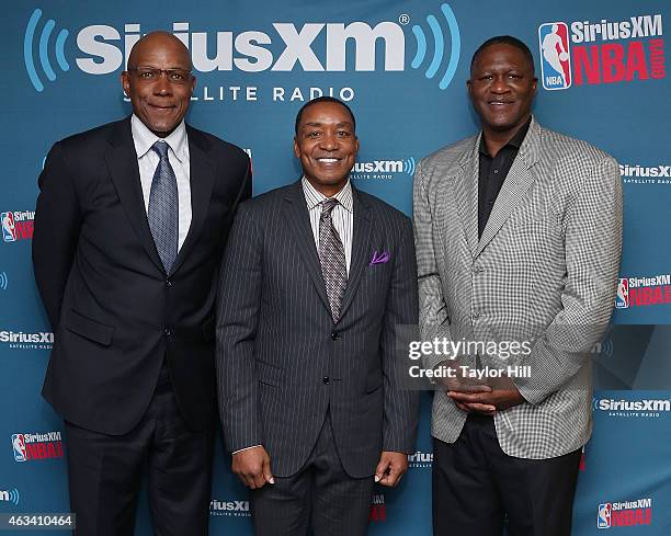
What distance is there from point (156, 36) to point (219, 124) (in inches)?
21.9

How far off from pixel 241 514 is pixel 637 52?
7.52 feet

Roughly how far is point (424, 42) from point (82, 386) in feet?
5.61

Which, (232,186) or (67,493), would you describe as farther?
(67,493)

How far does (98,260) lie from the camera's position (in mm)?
2285

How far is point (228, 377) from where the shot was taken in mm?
2201

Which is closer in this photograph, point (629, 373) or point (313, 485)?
point (313, 485)

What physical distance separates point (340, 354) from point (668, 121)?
5.20 feet

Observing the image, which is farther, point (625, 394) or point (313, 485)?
point (625, 394)

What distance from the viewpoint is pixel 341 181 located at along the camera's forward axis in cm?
233

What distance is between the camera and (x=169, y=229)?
228cm

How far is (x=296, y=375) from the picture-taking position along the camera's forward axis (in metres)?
2.21

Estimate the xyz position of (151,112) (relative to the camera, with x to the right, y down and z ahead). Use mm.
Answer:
(-559, -474, 2344)

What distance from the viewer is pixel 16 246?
2.94 meters

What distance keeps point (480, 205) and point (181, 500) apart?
1319mm

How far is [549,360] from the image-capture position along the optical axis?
7.24ft

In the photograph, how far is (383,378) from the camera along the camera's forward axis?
92.9 inches

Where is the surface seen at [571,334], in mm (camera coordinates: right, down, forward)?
(667, 189, 2174)

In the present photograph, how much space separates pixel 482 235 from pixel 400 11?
1.06m

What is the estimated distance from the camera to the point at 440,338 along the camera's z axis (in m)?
2.41

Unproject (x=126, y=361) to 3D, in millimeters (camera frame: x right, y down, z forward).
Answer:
(-614, 274, 2266)
